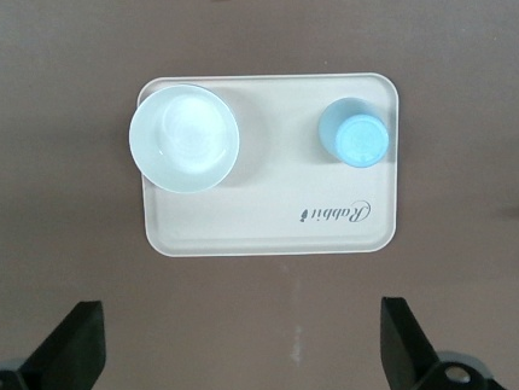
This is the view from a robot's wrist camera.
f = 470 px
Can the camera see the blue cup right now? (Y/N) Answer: Y.
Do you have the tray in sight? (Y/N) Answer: Y.
